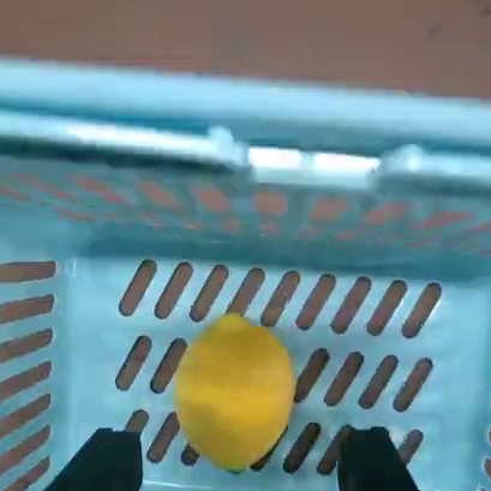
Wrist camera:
### Hey, how wide's the yellow fruit at pixel (233, 390)? Measure in centimetres.
6.6 centimetres

### how far away is the yellow fruit at pixel (233, 390) from the camera in this shot
Measure in centimetres.
23.5 centimetres

